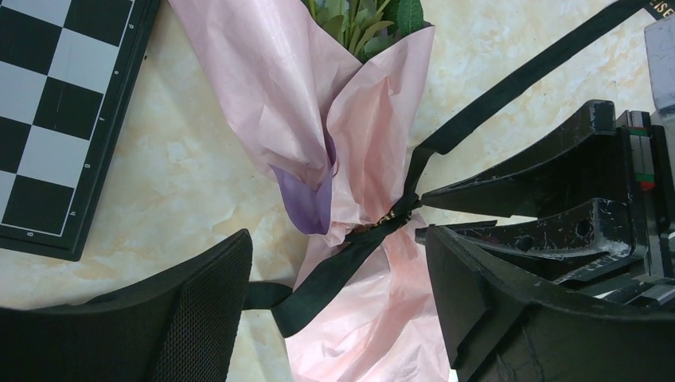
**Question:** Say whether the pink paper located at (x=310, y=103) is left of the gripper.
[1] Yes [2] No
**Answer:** [1]

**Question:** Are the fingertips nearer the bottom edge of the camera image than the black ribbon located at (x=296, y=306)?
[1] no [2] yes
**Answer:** [1]

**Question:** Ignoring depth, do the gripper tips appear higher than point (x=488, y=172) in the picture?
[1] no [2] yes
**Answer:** [1]

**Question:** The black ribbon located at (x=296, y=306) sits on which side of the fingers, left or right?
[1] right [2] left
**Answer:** [2]

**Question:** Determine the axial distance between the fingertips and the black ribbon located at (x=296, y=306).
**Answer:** 10 mm.

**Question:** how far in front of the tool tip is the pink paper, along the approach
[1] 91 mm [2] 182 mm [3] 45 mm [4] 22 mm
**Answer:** [1]

